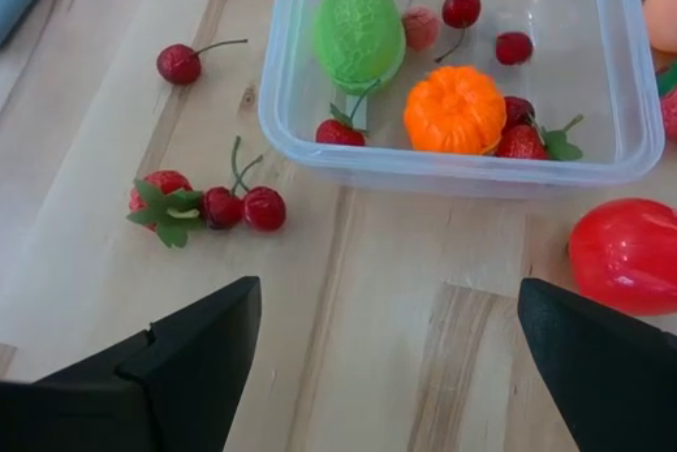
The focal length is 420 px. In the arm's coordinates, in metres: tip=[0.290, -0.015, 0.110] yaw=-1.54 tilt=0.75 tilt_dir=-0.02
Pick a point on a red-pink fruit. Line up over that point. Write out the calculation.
Red-pink fruit: pixel (650, 258)
Going straight down, the gripper lands at: (366, 344)
Error right in the picture ≈ 0.117 m
Error up in the picture ≈ 0.029 m
Picture right, in the arm's axes = (cos(yaw), sin(yaw)) = (cos(-1.54), sin(-1.54)) = (0.031, -1.000)
Picture up, in the arm's axes = (-sin(yaw), cos(yaw)) = (1.000, 0.031)
Move = error right × picture right + error up × picture up = 0.117 × (0.031, -1.000) + 0.029 × (1.000, 0.031) = (0.033, -0.116) m
Target = tip + move = (0.290, -0.015) + (0.033, -0.116) = (0.323, -0.131) m
Distance to move = √(0.033² + (-0.116)²) = 0.121 m
Lined up before moving (within 0.02 m)? 0.121 ≥ 0.02, so no
